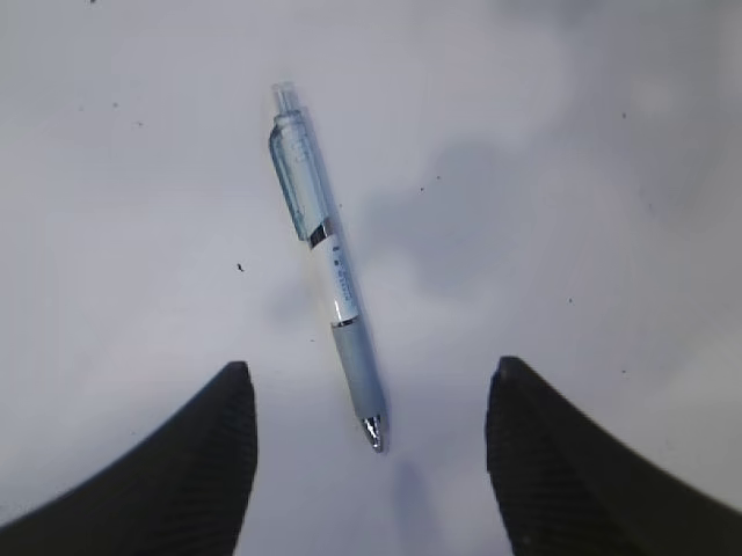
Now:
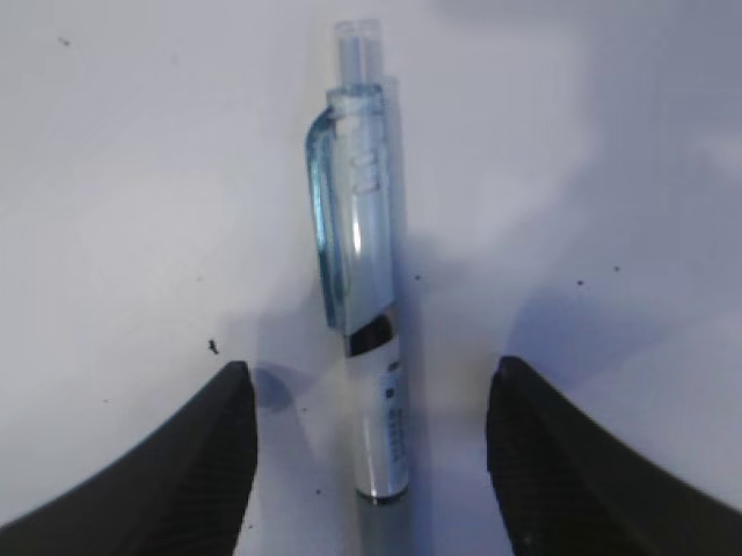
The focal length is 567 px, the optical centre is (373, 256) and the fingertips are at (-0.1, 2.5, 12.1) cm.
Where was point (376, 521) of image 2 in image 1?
[344, 337]
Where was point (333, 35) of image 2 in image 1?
[271, 91]
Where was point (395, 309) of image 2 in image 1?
[331, 221]
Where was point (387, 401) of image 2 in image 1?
[336, 267]
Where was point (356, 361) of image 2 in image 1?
[315, 250]
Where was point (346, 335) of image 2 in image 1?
[308, 238]
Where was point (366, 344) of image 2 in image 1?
[318, 239]
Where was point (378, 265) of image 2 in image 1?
[316, 199]
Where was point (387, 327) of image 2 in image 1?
[327, 228]
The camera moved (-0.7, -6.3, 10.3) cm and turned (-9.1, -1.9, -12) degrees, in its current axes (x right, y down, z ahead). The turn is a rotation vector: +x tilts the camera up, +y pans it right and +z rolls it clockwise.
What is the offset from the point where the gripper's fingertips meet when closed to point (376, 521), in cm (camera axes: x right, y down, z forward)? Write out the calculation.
Match in image 1: (344, 337)
Lens distortion: small
Corrected for the turn = (344, 337) rotated by (9.1, 1.9, 12) degrees = (356, 241)
Disparity in y = 241 - 521 = -280 px
Pixels from centre = 241 - 256 = -15 px
Depth = (focal length * move down - pixels from centre * move ahead) / disparity = (567 * (-6.3) - (-15) * 10.3) / (-280) = (-3572.1 - (-154.5)) / (-280) = -3417.6 / (-280) = 12.2 cm
Right of the camera = (x - centre x) * depth / focal length = (376 - 373) * 12.2 / 567 = 0.1 cm
Down from the camera = (y - centre y) * depth / focal length = (521 - 256) * 12.2 / 567 = 5.7 cm
Offset = (right, down, depth) - fingertips = (0.1, 5.7, 12.2) - (-0.1, 2.5, 12.1) = (0.2, 3.2, 0.1) cm
Between the fingers? no
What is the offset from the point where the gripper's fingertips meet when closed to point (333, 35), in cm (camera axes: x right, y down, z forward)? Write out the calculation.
Match in image 1: (271, 91)
Lens distortion: too large to triangulate
Depth by eye: about 11.2 cm
Right of the camera = (x - centre x) * depth / focal length = (333 - 373) * 11.2 / 567 = -0.8 cm
Down from the camera = (y - centre y) * depth / focal length = (35 - 256) * 11.2 / 567 = -4.4 cm
Offset = (right, down, depth) - fingertips = (-0.8, -4.4, 11.2) - (-0.1, 2.5, 12.1) = (-0.7, -6.9, -0.9) cm
Between the fingers? no
